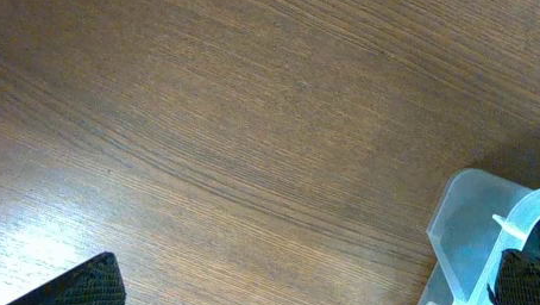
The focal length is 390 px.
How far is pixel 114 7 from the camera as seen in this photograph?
32.8 centimetres

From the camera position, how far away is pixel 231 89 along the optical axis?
32.9 centimetres

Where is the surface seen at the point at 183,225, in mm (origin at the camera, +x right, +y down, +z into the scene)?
(-76, 65, 358)

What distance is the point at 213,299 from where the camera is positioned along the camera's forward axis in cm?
36.9

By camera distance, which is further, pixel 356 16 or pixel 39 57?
pixel 39 57

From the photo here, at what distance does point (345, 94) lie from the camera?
31.9cm

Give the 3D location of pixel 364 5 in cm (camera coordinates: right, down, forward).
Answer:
(7.7, -12.0, 30.3)

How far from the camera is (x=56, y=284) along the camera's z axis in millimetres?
82

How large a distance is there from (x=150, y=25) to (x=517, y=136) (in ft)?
1.06

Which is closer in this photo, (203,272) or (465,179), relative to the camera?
(465,179)

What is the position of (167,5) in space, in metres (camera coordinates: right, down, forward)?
(-0.084, -0.121, 0.322)

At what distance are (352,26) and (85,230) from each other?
29.6 centimetres

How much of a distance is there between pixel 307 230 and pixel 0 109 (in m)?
0.28

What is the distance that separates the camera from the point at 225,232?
1.164ft

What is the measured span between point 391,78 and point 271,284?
21.2 cm

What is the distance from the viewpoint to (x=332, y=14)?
308 mm

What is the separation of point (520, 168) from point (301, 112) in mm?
196

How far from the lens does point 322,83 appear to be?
31.9cm

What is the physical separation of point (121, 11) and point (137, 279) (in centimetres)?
23.7

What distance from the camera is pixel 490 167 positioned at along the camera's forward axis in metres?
0.32

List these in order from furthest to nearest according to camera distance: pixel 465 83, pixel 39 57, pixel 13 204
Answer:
pixel 13 204, pixel 39 57, pixel 465 83

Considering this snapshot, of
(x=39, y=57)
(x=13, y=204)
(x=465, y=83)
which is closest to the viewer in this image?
(x=465, y=83)

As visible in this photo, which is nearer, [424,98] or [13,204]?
[424,98]
